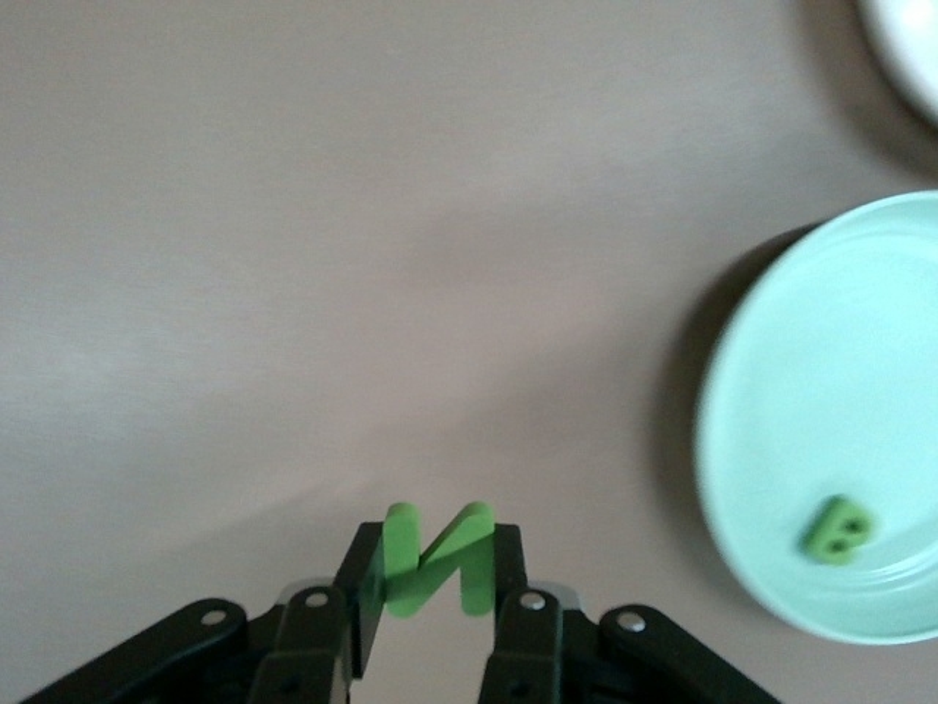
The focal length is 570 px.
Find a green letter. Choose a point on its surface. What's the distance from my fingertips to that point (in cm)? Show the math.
Where the fingertips would meet: at (438, 573), depth: about 16.4 cm
Green letter: at (836, 530), depth: about 25.9 cm
Forward = object depth - fingertip depth = 25.9 - 16.4 = 9.5 cm
Right of the fingertips: about 17.7 cm
Down from the fingertips: about 1.7 cm
Total distance = sqrt(forward^2 + right^2 + down^2) = sqrt(9.5^2 + 17.7^2 + 1.7^2) = 20.2 cm
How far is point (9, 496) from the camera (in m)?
0.221
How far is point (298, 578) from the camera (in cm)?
24.0
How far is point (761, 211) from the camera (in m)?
0.248
